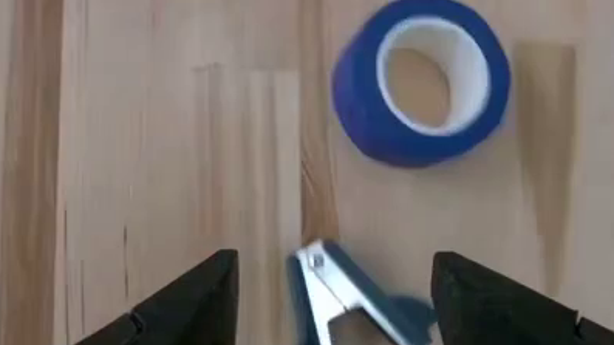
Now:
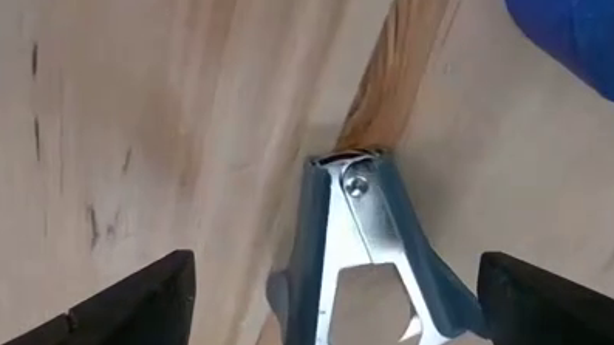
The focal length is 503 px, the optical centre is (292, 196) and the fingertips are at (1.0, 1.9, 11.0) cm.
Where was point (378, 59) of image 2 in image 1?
[305, 193]
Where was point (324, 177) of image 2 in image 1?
[295, 261]
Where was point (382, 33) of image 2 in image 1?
[302, 180]
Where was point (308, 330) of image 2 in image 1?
out of view
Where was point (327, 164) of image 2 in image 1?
[295, 253]
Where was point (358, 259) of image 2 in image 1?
[337, 311]
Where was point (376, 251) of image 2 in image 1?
[346, 301]
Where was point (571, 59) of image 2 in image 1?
[396, 157]
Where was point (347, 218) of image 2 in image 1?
[320, 285]
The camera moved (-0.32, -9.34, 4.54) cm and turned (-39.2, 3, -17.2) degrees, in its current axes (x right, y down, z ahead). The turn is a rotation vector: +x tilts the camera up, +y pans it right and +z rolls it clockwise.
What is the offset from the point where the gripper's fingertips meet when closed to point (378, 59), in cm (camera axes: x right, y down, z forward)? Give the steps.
Match in image 1: (305, 193)
Lens distortion: small
Without the rotation = (305, 193) rotated by (39.2, -3, 17.2) degrees = (342, -211)
Shift in y = -211 - 59 = -270 px
Pixels from centre = -211 - 196 = -407 px
Depth = (focal length · move down - pixels from centre · move ahead) / shift = (503 · (-9.34) - (-407) · 4.54) / (-270) = (-4698.02 - (-1847.78)) / (-270) = -2850.24 / (-270) = 10.6 cm
Right of the camera = (x - centre x) · depth / focal length = (378 - 292) · 10.6 / 503 = 1.8 cm
Down from the camera = (y - centre y) · depth / focal length = (59 - 196) · 10.6 / 503 = -2.9 cm
Offset = (right, down, depth) - fingertips = (1.8, -2.9, 10.6) - (1.0, 1.9, 11.0) = (0.8, -4.8, -0.4) cm
Between the fingers? no
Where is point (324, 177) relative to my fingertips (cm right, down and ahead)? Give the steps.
Match in image 1: (295, 261)
Lens distortion: small
Without the rotation = (295, 261) rotated by (39.2, -3, 17.2) degrees = (303, -117)
Shift in y = -117 - 177 = -294 px
Pixels from centre = -117 - 196 = -313 px
Depth = (focal length · move down - pixels from centre · move ahead) / shift = (503 · (-9.34) - (-313) · 4.54) / (-294) = (-4698.02 - (-1421.02)) / (-294) = -3277 / (-294) = 11.1 cm
Right of the camera = (x - centre x) · depth / focal length = (324 - 292) · 11.1 / 503 = 0.7 cm
Down from the camera = (y - centre y) · depth / focal length = (177 - 196) · 11.1 / 503 = -0.4 cm
Offset = (right, down, depth) - fingertips = (0.7, -0.4, 11.1) - (1.0, 1.9, 11.0) = (-0.3, -2.3, 0.1) cm
Between the fingers? no
